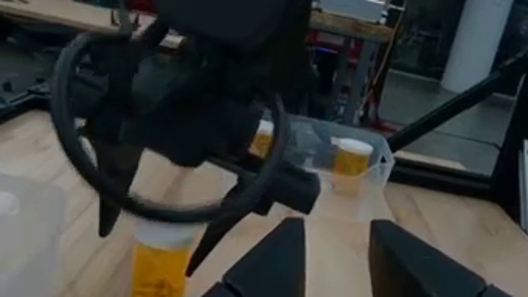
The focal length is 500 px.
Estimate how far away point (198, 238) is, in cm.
37.6
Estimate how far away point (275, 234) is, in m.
0.10
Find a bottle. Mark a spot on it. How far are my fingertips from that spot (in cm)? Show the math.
Where the fingertips would meet: at (343, 246), depth: about 11.0 cm
Bottle: at (163, 240), depth: about 35.0 cm
Ahead = object depth - fingertip depth = 35.0 - 11.0 = 24.0 cm
Right of the fingertips: about -10.3 cm
Down from the fingertips: about 3.8 cm
Straight-line distance = sqrt(ahead^2 + right^2 + down^2) = sqrt(24.0^2 + (-10.3)^2 + 3.8^2) = 26.4 cm
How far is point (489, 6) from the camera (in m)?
4.88
